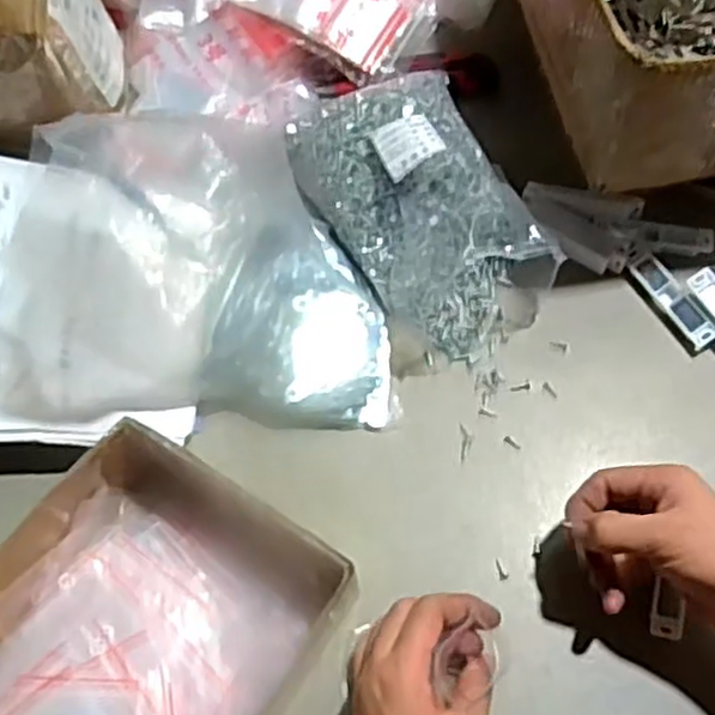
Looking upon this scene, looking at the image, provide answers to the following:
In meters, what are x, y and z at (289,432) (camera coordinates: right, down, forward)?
(-0.044, 0.053, 0.588)

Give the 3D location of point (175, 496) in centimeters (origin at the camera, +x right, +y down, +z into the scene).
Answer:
(-11.7, 9.3, 56.8)

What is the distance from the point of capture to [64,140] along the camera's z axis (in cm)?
65.1

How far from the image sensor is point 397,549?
0.565 metres

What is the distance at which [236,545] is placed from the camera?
0.544 m

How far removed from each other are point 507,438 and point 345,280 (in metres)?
0.160

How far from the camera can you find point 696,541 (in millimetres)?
449

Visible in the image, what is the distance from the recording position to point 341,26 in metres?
0.702

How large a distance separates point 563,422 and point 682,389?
9.3cm

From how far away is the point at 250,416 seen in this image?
0.592 metres

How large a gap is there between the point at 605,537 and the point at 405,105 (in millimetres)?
347

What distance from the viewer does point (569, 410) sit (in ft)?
1.952

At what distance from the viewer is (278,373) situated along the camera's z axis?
58.8cm

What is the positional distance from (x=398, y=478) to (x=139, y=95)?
15.31 inches

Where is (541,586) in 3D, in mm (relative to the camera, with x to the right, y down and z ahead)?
(122, 150, 535)

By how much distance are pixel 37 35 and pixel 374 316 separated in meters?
0.287

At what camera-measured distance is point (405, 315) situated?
62.4 centimetres
